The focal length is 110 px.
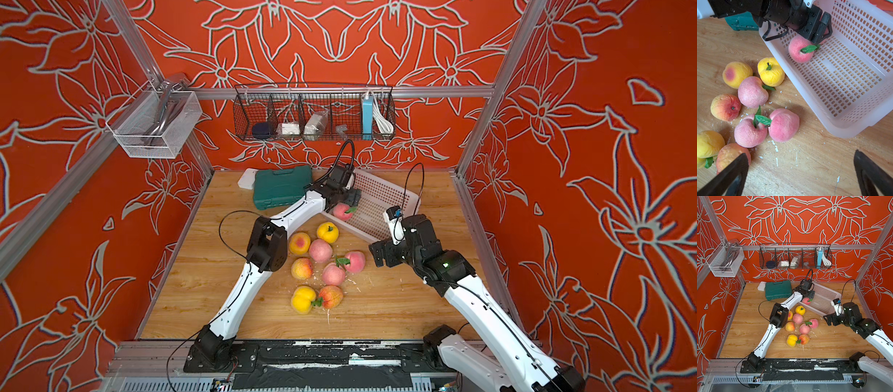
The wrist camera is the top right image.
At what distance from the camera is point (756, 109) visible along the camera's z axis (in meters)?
0.347

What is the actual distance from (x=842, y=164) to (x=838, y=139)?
52 mm

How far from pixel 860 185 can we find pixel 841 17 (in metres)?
0.399

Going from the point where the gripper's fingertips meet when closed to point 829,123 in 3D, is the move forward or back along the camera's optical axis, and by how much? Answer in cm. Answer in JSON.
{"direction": "forward", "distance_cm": 9.3}

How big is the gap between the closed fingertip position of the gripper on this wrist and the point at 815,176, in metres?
0.206

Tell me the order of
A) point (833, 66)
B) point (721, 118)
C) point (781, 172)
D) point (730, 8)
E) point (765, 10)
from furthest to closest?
point (833, 66), point (721, 118), point (781, 172), point (765, 10), point (730, 8)

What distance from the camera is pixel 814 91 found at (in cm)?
32.3

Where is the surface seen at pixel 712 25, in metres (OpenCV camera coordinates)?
(-0.392, -0.325, 0.542)

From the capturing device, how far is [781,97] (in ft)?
1.128

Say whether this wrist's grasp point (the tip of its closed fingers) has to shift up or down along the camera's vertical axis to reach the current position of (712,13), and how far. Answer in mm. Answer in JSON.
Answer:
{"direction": "up", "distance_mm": 163}

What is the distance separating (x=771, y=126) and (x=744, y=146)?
94 mm

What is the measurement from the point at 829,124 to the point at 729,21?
0.527 m

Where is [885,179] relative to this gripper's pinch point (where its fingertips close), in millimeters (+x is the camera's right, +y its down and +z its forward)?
(47, -4, -33)

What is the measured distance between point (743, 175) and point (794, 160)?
0.207m

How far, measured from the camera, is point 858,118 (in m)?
0.202

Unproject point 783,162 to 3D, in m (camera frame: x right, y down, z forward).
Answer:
(-0.028, 0.151, 0.281)

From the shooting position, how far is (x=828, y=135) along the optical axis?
0.280 m

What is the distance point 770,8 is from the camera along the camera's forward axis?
0.195 meters

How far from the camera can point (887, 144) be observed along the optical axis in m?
0.246

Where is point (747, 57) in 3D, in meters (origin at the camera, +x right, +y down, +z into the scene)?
(-0.178, -0.145, 0.427)

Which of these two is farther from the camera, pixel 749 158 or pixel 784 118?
pixel 749 158

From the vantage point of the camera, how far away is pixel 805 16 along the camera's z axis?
25.0 centimetres

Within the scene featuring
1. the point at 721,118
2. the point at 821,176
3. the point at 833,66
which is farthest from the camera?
the point at 833,66

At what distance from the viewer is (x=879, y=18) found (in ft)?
0.822

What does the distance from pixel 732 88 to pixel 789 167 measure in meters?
0.299

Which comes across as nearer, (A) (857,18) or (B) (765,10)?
(B) (765,10)

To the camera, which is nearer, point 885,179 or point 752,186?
point 885,179
